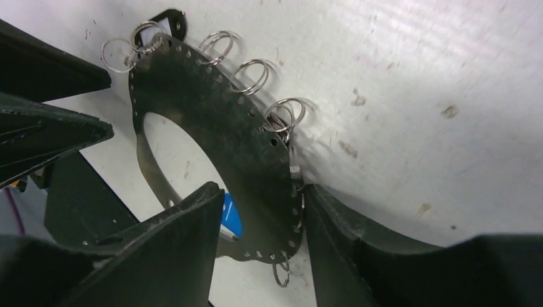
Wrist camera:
The z-distance from the camera to the blue key at x=232, y=216 is 0.181 metres.
The z-distance from the camera to the surface at x=33, y=94 is 0.200 metres.
The z-distance from the camera to the surface at x=197, y=128 is 0.183 metres.
The z-distance from the camera to the surface at x=15, y=113 is 0.150 metres.
The z-distance from the camera to the surface at x=253, y=265 is 0.182 metres.
The z-distance from the camera to the surface at x=153, y=92 is 0.198 metres.
The surface at x=309, y=270 and the blue key at x=232, y=216 are 0.057 metres apart.
